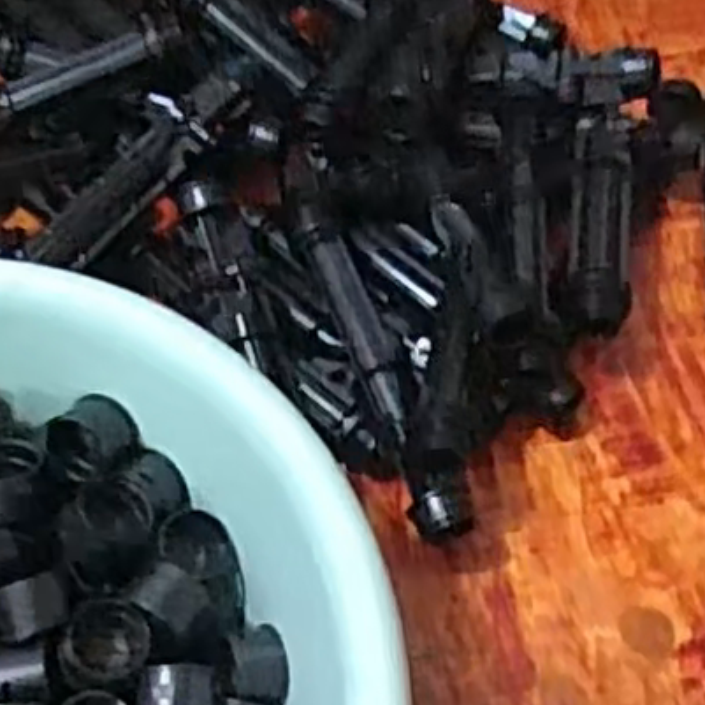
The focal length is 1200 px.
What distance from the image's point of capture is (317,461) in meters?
0.357

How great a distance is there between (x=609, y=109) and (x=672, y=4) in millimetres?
147

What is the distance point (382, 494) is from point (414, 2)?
229 mm

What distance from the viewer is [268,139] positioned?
1.691 feet

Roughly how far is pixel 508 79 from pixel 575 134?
0.126 feet

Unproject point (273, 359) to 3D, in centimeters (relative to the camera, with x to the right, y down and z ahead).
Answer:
(-3.0, 0.3, 45.9)

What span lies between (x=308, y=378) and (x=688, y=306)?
16.9 centimetres

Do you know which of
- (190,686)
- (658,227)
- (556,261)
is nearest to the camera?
(190,686)

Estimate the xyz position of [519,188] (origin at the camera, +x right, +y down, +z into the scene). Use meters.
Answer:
(0.068, -0.066, 0.486)

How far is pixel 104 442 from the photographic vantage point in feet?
1.324

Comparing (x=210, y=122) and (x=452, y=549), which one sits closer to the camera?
(x=452, y=549)

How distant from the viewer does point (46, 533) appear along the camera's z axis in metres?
0.387

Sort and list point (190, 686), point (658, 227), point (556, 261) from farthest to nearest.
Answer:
point (658, 227)
point (556, 261)
point (190, 686)

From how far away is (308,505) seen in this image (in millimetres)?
352

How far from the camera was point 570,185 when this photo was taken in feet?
1.624

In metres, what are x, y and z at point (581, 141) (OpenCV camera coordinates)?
(0.099, -0.091, 0.517)

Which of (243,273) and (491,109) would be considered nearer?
(243,273)

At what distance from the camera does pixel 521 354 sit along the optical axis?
0.449 metres

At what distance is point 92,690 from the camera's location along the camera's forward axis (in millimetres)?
367

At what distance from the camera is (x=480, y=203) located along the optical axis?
0.486 meters

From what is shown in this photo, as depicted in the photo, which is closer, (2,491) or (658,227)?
(2,491)

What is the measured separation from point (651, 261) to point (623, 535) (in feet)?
0.450

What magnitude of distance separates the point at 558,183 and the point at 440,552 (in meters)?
0.163
